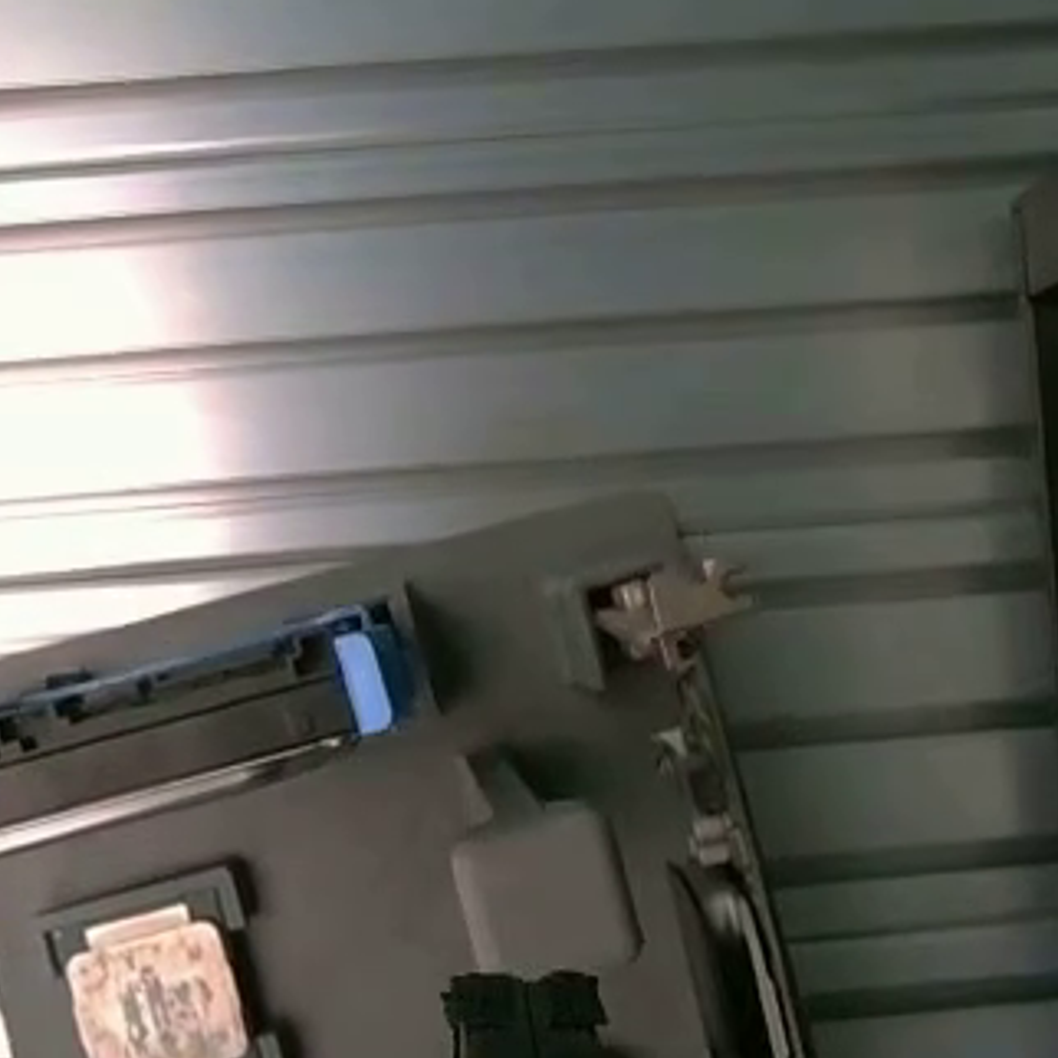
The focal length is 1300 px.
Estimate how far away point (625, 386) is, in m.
0.375
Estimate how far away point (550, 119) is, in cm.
37.5
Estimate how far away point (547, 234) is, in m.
0.375
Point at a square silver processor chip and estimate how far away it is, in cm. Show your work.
Pixel: (152, 984)
Edges: (76, 1025), (236, 985)
Size in the image = sqrt((236 - 76)^2 + (1025 - 985)^2) = 165 px
Real size: about 4.4 cm
Distance from the camera = focal length * real size / size in the image = 1300 * 4.4 / 165 = 34.7 cm
